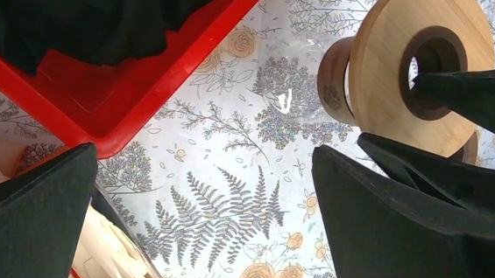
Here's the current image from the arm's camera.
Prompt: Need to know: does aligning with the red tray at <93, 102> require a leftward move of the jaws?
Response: yes

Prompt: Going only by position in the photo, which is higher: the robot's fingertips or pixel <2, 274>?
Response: the robot's fingertips

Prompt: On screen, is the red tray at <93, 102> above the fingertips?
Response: yes

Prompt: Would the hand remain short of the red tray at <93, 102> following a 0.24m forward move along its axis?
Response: no

